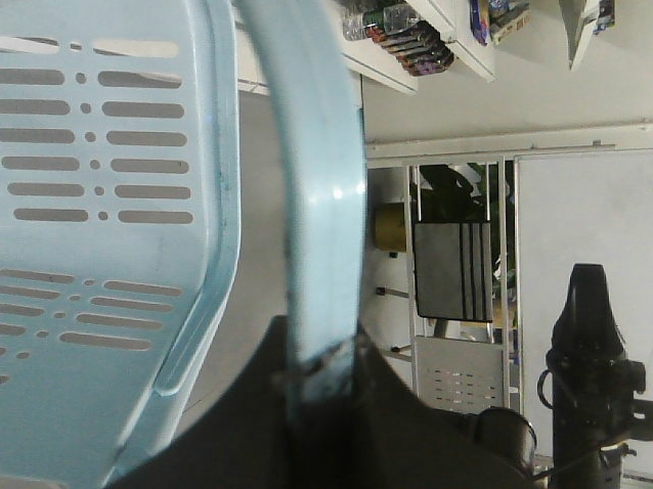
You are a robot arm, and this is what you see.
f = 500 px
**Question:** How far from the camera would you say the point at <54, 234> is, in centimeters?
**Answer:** Estimated at 30.7 centimeters.

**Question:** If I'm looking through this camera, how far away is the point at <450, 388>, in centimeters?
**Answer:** The point at <450, 388> sits about 214.2 centimeters away.

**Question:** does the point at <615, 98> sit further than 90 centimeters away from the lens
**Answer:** yes

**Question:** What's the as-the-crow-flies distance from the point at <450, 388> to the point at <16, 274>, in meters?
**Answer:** Around 2.047 meters.

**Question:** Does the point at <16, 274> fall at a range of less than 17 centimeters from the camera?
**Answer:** no

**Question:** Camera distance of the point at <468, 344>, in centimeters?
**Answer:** About 208.3 centimeters.

